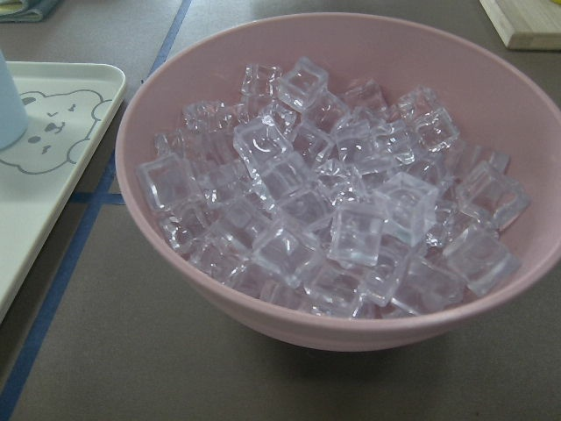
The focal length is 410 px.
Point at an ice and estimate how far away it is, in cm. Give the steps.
Location: (301, 85)
Endpoints: (285, 103), (317, 65)
Apparent size = √((317 - 285)² + (103 - 65)²) = 50 px
Real size ≈ 3.1 cm
Distance from the camera = focal length × real size / apparent size = 410 × 3.1 / 50 = 25.4 cm
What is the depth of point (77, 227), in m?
0.27
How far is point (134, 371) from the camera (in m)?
0.21
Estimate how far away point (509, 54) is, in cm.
39.5
